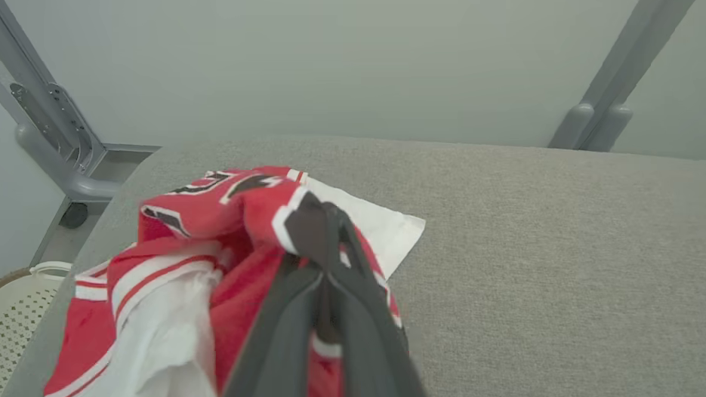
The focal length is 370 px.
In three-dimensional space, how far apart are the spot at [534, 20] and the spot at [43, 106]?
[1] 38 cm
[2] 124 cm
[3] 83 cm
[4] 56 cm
[3] 83 cm
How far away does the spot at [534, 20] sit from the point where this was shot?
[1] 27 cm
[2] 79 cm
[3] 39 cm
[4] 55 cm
[4] 55 cm
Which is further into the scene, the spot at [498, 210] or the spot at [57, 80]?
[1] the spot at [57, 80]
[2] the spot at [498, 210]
[1] the spot at [57, 80]
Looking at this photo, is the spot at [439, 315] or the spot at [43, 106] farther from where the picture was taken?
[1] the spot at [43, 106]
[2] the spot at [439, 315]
[1] the spot at [43, 106]
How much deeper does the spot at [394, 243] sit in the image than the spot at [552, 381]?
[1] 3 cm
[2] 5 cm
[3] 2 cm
[2] 5 cm
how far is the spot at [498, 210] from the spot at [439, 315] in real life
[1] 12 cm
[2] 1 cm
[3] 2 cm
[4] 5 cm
[1] 12 cm
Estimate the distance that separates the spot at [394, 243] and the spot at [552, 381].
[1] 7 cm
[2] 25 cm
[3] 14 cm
[3] 14 cm
